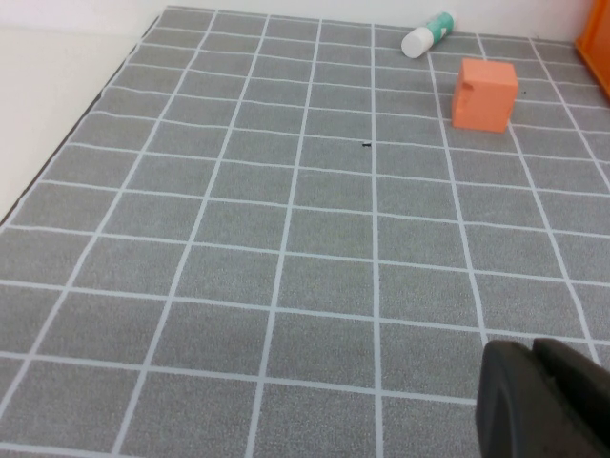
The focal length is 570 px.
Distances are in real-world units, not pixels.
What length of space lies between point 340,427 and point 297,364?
0.114 feet

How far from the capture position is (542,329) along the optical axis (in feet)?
0.901

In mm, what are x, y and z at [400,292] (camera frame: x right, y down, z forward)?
(48, 31, 290)

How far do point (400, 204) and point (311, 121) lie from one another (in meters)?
0.111

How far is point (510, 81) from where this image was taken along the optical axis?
0.394 metres

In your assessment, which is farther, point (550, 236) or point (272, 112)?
point (272, 112)

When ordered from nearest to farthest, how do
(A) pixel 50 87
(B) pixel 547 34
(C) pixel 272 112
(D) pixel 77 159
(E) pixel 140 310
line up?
(E) pixel 140 310 → (D) pixel 77 159 → (C) pixel 272 112 → (A) pixel 50 87 → (B) pixel 547 34

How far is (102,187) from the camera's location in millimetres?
346

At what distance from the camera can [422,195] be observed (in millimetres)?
354

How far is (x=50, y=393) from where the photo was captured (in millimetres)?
238

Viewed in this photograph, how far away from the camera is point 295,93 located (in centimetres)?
45.1

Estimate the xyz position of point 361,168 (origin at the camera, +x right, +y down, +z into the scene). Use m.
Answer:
(0.036, -0.041, 0.375)

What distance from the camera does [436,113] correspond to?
0.435 meters

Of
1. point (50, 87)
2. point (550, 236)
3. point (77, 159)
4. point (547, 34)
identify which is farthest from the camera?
point (547, 34)

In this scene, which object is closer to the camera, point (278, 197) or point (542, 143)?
point (278, 197)

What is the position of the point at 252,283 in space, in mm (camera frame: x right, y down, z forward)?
(-28, 27, 290)

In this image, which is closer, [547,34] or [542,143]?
[542,143]

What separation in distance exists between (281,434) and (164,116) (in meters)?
0.264

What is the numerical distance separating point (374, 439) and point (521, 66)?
1.291 feet

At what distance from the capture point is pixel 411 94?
17.96 inches

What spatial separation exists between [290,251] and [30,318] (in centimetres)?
13.0

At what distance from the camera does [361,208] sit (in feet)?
1.120

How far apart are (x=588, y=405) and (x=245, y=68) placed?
1.439 ft
